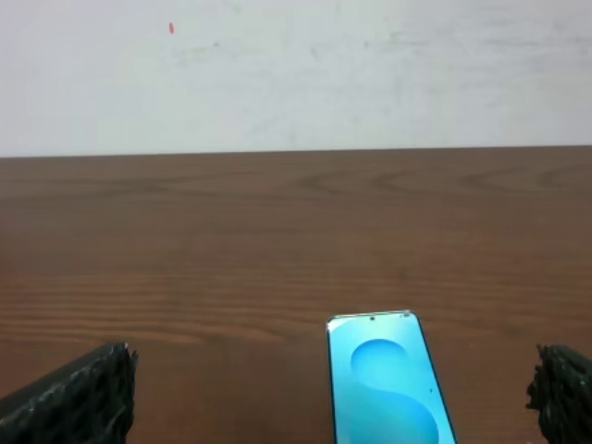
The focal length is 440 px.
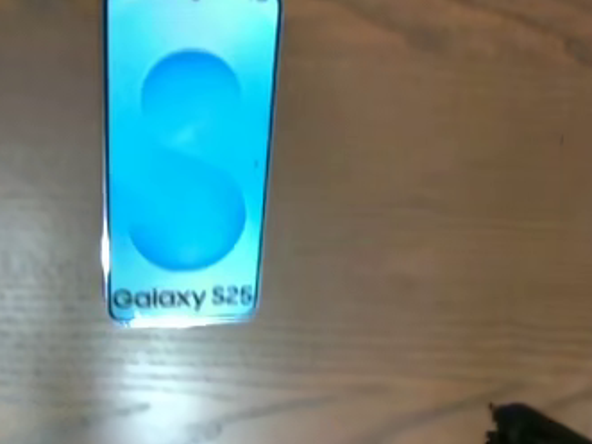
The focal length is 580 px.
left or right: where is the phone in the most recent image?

left

